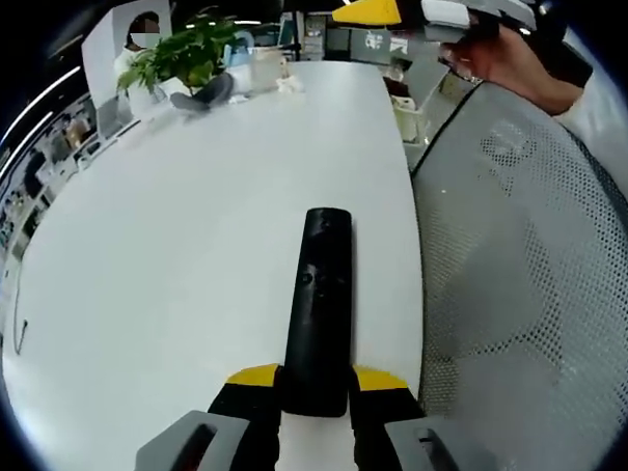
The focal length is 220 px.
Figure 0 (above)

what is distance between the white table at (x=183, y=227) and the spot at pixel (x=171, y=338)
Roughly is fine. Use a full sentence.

The distance separating the white table at (x=183, y=227) and the spot at pixel (x=171, y=338) is roughly 4 inches.

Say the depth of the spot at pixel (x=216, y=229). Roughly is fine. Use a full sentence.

The distance from the camera to the spot at pixel (x=216, y=229) comes out to 7 inches.

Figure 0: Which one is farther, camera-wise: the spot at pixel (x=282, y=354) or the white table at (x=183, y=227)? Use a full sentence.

Of the two, the spot at pixel (x=282, y=354) and the white table at (x=183, y=227), the farther is the white table at (x=183, y=227).

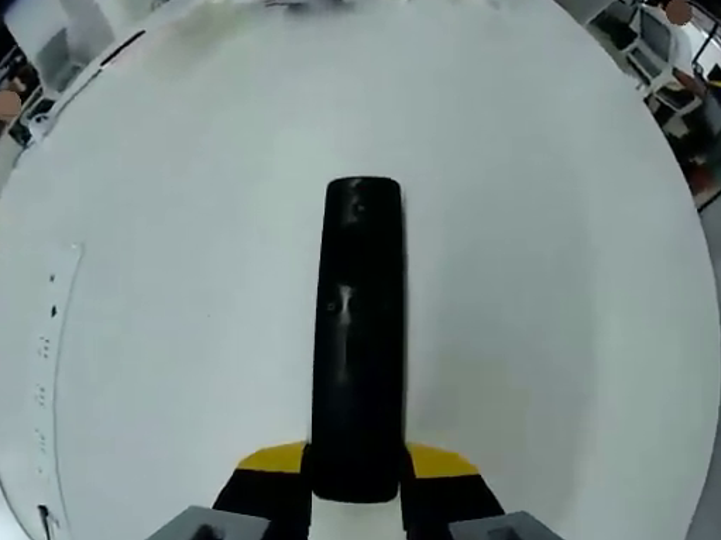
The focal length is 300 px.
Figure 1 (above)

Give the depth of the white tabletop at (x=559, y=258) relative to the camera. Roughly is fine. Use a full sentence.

The depth of the white tabletop at (x=559, y=258) is 6 inches.

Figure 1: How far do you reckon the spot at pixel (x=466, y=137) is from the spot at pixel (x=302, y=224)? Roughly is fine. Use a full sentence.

The direct distance between the spot at pixel (x=466, y=137) and the spot at pixel (x=302, y=224) works out to 5 inches.

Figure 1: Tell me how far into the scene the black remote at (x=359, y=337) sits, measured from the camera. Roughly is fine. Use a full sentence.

Measured from the camera, the black remote at (x=359, y=337) is 4 inches away.

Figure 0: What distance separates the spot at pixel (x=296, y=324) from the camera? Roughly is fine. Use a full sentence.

The camera sees the spot at pixel (x=296, y=324) at a depth of 4 inches.

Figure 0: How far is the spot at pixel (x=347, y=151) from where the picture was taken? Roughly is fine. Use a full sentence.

Measured from the camera, the spot at pixel (x=347, y=151) is 10 inches away.

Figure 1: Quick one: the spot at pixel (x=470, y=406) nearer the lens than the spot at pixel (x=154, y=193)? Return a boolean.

true

